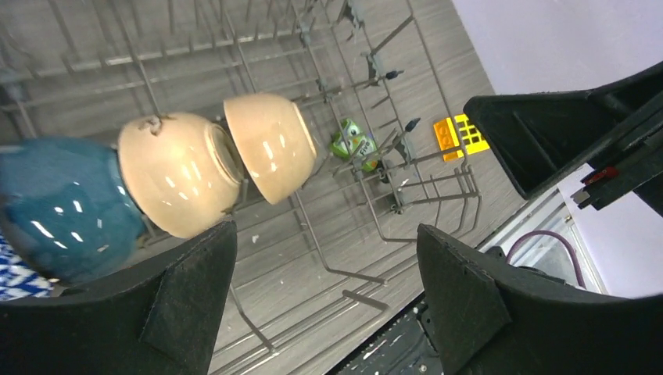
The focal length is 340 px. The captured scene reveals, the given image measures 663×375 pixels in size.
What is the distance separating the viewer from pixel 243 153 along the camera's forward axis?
28.8cm

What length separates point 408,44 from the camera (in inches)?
21.80

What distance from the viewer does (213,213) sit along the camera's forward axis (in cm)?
29.4

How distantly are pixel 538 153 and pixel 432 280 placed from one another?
127 mm

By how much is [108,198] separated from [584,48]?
65.8cm

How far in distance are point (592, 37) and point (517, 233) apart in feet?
1.072

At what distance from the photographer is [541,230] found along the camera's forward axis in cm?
61.9

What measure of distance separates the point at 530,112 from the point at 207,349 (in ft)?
0.685

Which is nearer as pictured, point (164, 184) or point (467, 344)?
point (467, 344)

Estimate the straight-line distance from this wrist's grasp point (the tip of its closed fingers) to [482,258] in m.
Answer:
0.068

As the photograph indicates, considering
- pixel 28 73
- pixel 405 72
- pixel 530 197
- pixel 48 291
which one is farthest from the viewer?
pixel 405 72

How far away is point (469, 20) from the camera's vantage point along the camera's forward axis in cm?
62.1

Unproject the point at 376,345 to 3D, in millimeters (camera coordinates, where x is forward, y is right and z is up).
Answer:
(454, 61, -211)

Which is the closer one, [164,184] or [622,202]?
[164,184]

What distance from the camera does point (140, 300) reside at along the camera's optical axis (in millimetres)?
74

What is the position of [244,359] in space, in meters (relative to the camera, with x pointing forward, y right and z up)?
(0.384, -0.099, -0.195)

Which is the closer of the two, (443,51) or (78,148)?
(78,148)

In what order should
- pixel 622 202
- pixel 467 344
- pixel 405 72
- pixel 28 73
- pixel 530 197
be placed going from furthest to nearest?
pixel 622 202, pixel 405 72, pixel 28 73, pixel 530 197, pixel 467 344

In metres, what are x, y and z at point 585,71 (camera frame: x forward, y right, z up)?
(0.529, 0.403, 0.187)

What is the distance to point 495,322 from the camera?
7.8cm

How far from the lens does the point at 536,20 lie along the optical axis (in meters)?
0.547

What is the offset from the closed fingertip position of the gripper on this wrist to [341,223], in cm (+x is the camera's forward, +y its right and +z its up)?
(31.0, 1.6, -2.7)

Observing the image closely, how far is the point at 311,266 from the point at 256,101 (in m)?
0.223

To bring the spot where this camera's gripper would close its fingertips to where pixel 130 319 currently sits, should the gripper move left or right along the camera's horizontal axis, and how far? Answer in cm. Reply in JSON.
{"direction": "left", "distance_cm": 4.0}

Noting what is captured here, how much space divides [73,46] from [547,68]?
0.677 m

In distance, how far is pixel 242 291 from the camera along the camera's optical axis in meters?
0.394

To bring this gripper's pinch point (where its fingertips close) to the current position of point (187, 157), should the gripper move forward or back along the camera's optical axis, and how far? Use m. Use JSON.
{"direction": "forward", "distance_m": 0.120}
